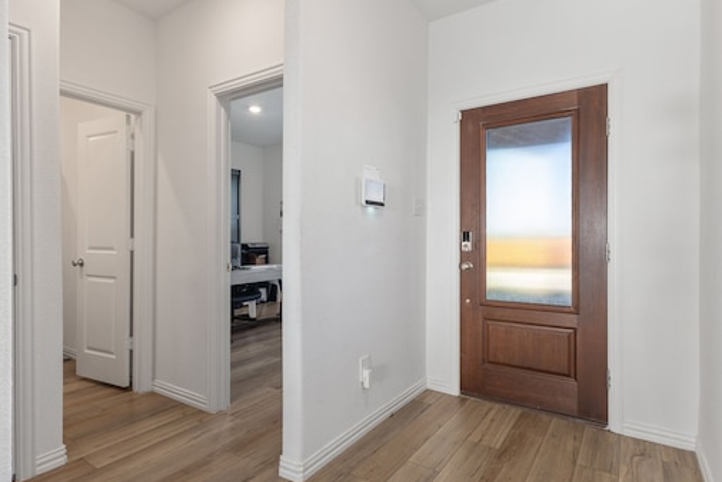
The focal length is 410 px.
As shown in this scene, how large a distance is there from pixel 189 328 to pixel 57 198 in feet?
3.91

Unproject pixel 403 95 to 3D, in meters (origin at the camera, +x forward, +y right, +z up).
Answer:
(2.76, 0.29, 1.00)

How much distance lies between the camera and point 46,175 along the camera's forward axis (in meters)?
2.06

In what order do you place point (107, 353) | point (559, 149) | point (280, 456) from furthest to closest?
point (107, 353) → point (559, 149) → point (280, 456)

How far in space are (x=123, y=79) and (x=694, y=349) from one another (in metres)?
3.93

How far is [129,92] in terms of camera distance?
115 inches

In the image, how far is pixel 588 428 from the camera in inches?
95.2

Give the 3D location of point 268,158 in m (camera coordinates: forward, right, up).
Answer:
(7.55, -1.72, 1.54)

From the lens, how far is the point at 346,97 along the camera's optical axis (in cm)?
223

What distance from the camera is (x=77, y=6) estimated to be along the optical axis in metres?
2.69

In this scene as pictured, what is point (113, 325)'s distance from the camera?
314cm

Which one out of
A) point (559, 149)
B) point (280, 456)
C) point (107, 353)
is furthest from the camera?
point (107, 353)

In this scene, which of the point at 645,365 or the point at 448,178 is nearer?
the point at 645,365

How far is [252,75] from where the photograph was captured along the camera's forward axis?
2.58m

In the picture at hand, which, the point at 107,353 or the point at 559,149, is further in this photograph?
the point at 107,353

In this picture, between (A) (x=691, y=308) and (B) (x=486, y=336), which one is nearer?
(A) (x=691, y=308)

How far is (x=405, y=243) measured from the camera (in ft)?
9.16

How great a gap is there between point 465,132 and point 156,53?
7.90 feet

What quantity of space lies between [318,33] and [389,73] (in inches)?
28.5

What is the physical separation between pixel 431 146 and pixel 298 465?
7.36 ft

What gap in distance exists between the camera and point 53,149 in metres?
2.09

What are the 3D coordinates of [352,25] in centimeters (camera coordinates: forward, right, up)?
(226, -5, 121)

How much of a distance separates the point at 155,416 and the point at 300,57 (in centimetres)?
238
